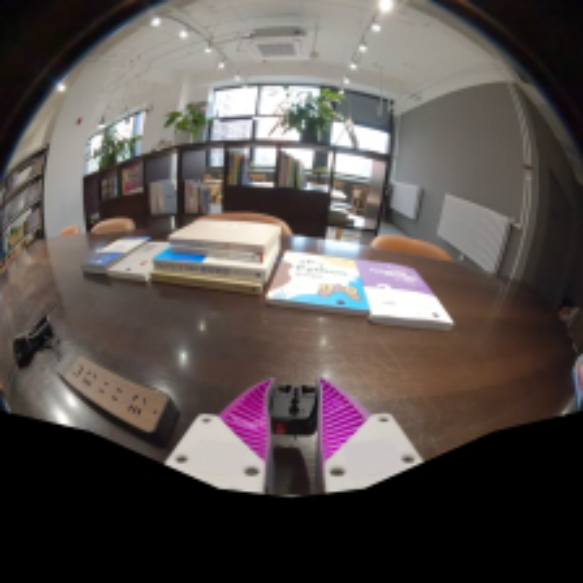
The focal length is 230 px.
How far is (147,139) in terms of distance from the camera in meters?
4.339

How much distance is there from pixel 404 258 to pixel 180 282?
71.3cm

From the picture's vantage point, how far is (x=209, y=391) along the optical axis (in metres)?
0.251

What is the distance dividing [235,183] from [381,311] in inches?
60.81

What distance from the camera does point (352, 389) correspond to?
10.76 inches

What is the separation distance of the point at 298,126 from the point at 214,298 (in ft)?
5.327

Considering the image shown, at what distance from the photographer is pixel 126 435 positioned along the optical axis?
0.537 ft

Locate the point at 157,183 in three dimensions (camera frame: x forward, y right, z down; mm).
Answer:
(1617, -1214, -968)

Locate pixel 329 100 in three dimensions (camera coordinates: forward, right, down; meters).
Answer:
(1.183, 0.269, -1.377)

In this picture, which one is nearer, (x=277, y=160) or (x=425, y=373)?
(x=425, y=373)

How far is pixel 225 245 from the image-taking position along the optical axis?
1.508ft

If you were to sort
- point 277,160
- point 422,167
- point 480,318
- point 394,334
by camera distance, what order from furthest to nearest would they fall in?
point 422,167
point 277,160
point 480,318
point 394,334

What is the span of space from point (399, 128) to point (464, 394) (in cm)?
651.9

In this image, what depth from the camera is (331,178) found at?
1.455m

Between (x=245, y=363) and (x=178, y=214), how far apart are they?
1.782m

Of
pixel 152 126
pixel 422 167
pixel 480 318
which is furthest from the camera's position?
pixel 152 126

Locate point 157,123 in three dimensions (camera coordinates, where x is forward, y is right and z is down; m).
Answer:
(4.135, -3.804, -4.725)

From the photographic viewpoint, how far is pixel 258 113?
455.4cm

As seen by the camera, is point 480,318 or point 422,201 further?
point 422,201

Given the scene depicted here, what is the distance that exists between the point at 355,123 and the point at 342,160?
1199mm

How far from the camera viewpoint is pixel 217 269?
45.0 cm

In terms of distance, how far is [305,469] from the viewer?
0.177m

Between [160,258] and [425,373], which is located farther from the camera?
[160,258]
